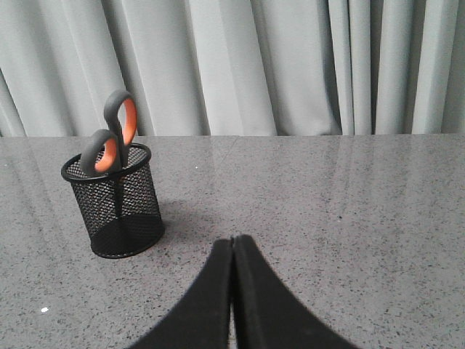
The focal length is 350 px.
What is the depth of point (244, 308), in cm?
7.5
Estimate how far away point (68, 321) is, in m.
0.304
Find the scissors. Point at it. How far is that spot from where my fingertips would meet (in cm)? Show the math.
Where the fingertips would meet: pixel (237, 263), depth ≈ 11.7 cm
Scissors: pixel (117, 139), depth ≈ 30.4 cm
Forward = object depth - fingertip depth = 30.4 - 11.7 = 18.7 cm
Right of the fingertips ≈ -10.1 cm
Down from the fingertips ≈ -5.5 cm
Distance = sqrt(forward^2 + right^2 + down^2) = sqrt(18.7^2 + (-10.1)^2 + (-5.5)^2) = 22.0 cm
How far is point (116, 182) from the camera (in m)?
0.338
